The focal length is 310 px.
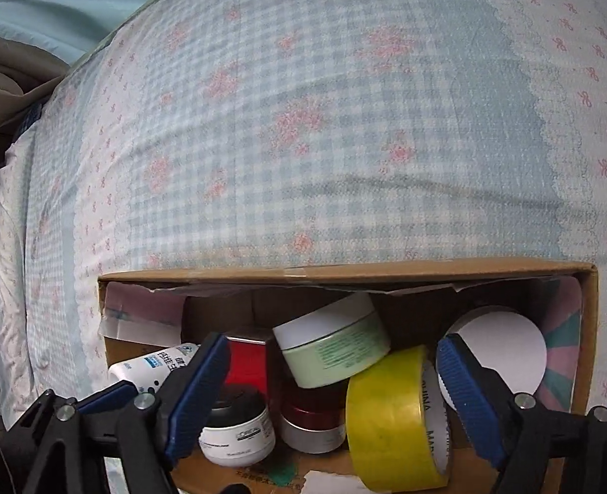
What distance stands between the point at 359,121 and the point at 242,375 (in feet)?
0.700

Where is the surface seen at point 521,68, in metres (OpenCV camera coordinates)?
(0.173, -0.151, 0.169)

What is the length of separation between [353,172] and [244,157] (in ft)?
0.336

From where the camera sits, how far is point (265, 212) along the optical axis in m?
0.251

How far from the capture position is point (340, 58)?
0.755ft

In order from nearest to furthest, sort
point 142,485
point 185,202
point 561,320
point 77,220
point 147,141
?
1. point 142,485
2. point 561,320
3. point 185,202
4. point 147,141
5. point 77,220

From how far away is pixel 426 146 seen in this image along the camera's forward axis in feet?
0.660

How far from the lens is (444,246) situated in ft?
0.646

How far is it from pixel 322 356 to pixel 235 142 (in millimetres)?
203

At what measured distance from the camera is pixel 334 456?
0.200m

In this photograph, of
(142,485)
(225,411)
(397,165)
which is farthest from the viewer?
(397,165)

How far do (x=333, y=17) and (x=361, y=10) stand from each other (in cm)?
2.8

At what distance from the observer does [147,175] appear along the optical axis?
0.317 metres

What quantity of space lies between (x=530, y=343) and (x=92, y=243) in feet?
1.637

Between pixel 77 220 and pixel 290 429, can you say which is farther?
pixel 77 220

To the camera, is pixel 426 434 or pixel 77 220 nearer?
pixel 426 434

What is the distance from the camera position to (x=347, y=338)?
168 mm

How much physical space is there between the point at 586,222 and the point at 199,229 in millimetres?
333

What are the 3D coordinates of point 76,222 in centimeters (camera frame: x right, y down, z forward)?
(-37.4, -4.4, 39.5)

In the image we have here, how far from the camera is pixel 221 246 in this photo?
10.54 inches

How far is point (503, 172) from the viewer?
0.179 m

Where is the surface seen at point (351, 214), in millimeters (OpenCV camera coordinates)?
(35, -24, 223)

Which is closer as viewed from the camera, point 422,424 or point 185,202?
point 422,424
